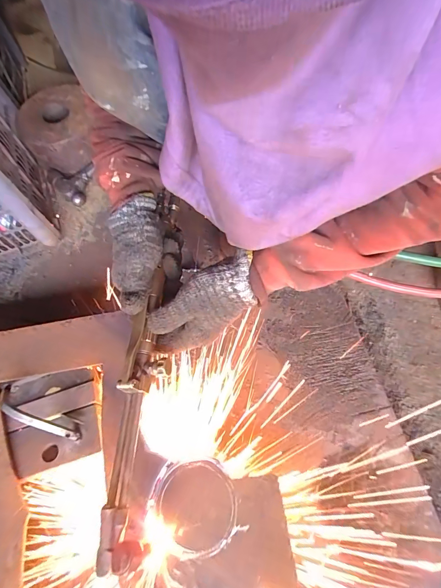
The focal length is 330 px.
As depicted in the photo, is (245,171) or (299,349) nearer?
(245,171)

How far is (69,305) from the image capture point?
0.559 m

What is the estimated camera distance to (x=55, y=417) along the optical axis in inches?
16.82

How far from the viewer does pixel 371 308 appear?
20.75 inches

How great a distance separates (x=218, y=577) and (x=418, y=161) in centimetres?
41.9

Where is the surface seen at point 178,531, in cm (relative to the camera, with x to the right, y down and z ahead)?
(-4.5, 25.9, 36.2)

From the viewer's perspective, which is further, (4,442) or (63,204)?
(63,204)

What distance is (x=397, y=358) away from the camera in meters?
0.491

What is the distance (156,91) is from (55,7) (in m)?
0.077

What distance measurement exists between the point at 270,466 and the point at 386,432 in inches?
6.03

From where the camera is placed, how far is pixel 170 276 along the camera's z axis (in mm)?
437

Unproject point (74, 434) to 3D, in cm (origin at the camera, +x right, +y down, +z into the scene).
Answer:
(-18.0, 17.3, 40.9)

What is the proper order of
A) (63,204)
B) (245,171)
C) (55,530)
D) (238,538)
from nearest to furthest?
(245,171)
(238,538)
(55,530)
(63,204)

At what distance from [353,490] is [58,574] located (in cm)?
36.3

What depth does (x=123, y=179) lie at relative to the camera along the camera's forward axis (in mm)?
406

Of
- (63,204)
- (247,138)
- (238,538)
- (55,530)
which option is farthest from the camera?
(63,204)

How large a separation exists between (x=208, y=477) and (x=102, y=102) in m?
0.391

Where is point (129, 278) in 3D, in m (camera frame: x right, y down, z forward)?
(-0.106, -0.018, 0.386)

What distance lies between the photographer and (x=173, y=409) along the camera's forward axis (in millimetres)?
464

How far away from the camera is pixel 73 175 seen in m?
0.649

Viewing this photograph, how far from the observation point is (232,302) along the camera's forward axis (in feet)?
1.157

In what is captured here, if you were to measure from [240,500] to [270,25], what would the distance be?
0.415 meters

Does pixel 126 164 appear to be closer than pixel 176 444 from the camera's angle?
Yes
